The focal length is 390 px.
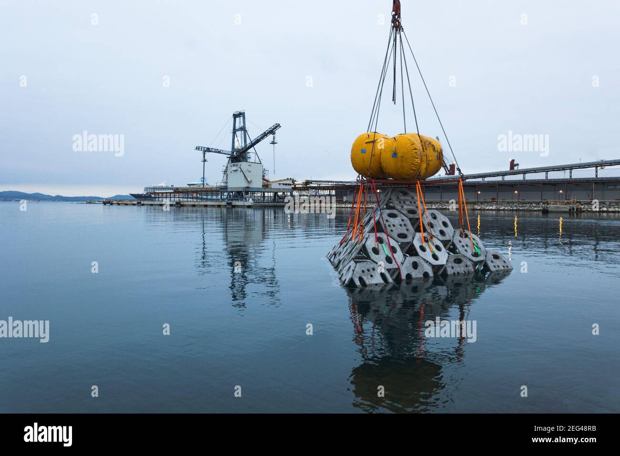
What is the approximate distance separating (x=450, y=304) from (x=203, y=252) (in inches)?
760

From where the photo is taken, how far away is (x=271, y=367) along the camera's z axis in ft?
31.0

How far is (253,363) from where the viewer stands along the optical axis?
9672 millimetres

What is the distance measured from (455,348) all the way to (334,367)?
3.58 m

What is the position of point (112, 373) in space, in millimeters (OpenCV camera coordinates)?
(-4583, 3386, 9164)

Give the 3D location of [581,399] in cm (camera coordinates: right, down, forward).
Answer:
(546, 345, 794)

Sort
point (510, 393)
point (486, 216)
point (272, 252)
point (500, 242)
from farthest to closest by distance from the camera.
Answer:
point (486, 216)
point (500, 242)
point (272, 252)
point (510, 393)

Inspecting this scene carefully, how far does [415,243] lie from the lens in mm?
20047

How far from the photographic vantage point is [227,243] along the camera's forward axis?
3475cm

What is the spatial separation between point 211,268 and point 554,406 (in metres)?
18.2

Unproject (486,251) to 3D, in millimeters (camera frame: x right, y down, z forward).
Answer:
(10041, 1314, 22406)

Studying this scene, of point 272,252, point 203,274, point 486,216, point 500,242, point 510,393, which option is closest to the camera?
point 510,393

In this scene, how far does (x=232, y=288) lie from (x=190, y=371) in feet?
28.2

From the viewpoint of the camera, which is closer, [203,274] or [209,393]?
[209,393]

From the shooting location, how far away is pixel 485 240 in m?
36.2

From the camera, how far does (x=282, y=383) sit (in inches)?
341

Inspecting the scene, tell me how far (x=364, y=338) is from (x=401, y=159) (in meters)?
11.4

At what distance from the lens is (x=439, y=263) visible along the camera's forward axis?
65.9 ft

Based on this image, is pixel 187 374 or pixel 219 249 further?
pixel 219 249

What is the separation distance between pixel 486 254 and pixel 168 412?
63.2 ft

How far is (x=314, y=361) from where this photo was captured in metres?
9.77

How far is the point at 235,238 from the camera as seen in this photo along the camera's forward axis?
38.3 m
